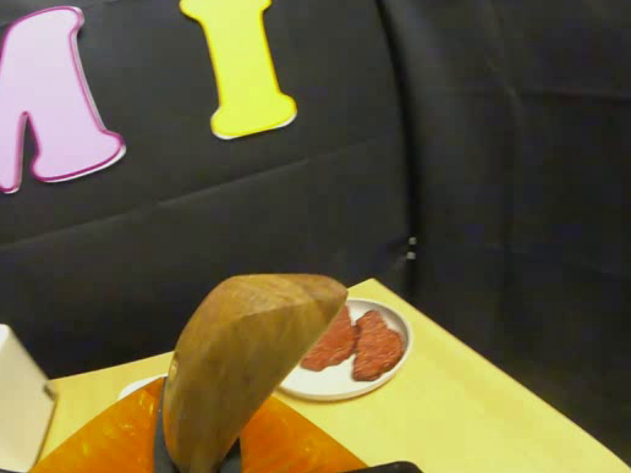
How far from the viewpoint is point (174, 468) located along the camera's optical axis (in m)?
0.078

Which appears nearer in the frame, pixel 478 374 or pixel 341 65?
pixel 478 374

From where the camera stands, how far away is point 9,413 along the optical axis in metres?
0.316

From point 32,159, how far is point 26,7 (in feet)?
0.952

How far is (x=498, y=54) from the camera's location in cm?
64.2

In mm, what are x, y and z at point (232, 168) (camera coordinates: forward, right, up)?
(658, -140, 134)

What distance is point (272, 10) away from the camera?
0.613m

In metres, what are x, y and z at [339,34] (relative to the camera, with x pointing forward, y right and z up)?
(0.703, 0.077, 0.451)

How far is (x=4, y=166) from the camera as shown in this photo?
17.53 inches

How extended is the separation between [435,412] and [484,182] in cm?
56.2

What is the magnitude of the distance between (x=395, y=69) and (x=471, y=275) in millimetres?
554

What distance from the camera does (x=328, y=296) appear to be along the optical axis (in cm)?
8.4

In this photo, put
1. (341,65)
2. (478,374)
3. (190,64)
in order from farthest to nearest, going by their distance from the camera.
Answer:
(341,65)
(190,64)
(478,374)

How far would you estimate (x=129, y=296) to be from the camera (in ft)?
2.036

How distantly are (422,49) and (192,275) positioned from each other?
703 millimetres

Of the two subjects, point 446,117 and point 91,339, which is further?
point 446,117

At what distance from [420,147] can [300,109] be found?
0.309m

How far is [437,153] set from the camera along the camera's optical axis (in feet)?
2.727

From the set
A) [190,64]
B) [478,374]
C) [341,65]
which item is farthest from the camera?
[341,65]

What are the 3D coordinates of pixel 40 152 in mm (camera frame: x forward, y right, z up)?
(474, -406, 143)

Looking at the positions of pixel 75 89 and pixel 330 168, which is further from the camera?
pixel 330 168

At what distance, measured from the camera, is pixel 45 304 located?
540 millimetres

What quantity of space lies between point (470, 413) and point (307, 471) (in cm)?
38.6
